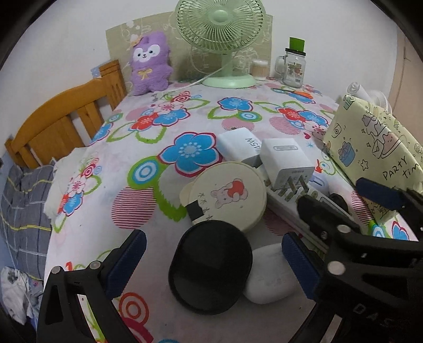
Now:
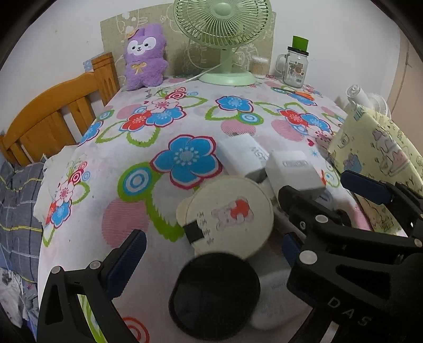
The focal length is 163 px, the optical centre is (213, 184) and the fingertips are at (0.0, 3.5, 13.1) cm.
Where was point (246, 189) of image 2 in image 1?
[241, 171]
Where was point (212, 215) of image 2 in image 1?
[211, 195]
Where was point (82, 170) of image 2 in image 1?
[94, 165]
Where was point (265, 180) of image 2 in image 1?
[260, 166]
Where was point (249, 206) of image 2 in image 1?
[244, 186]
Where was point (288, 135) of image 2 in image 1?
[285, 130]
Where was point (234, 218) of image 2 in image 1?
[231, 197]
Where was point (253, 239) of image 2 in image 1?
[247, 214]
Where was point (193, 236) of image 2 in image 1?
[195, 215]
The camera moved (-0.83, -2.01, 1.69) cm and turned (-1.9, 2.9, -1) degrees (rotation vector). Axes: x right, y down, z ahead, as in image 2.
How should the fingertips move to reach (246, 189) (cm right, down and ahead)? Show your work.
Same point in image 1: (241, 171)
Lens distortion: small
Corrected for the turn = (241, 171) rotated by (1.9, -2.9, 1) degrees = (233, 166)
Parallax in y = 166 - 189 = -23 px
Pixels from centre = 166 - 184 = -18 px
Depth = (focal length × move down - pixels from centre × move ahead) / parallax = (163 × (-2.01) - (-18) × 1.69) / (-23) = (-327.63 - (-30.42)) / (-23) = -297.21 / (-23) = 12.9 cm
Right of the camera = (x - centre x) × depth / focal length = (246 - 213) × 12.9 / 163 = 2.6 cm
Down from the camera = (y - centre y) × depth / focal length = (189 - 184) × 12.9 / 163 = 0.4 cm
From the fingertips = (right, down, depth) - fingertips = (2.6, 0.4, 12.9) - (0.0, 3.5, 13.1) = (2.6, -3.1, -0.2) cm
If I closed now, would that point be between the fingertips? no
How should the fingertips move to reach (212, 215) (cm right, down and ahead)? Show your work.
Same point in image 1: (211, 195)
Lens distortion: small
Corrected for the turn = (211, 195) rotated by (1.9, -2.9, 1) degrees = (203, 189)
Parallax in y = 189 - 215 = -26 px
Pixels from centre = 189 - 184 = 5 px
Depth = (focal length × move down - pixels from centre × move ahead) / parallax = (163 × (-2.01) - 5 × 1.69) / (-26) = (-327.63 - 8.45) / (-26) = -336.08 / (-26) = 12.9 cm
Right of the camera = (x - centre x) × depth / focal length = (212 - 213) × 12.9 / 163 = -0.1 cm
Down from the camera = (y - centre y) × depth / focal length = (215 - 184) × 12.9 / 163 = 2.5 cm
From the fingertips = (right, down, depth) - fingertips = (-0.1, 2.5, 12.9) - (0.0, 3.5, 13.1) = (-0.1, -1.0, -0.2) cm
If I closed now, would that point be between the fingertips? yes
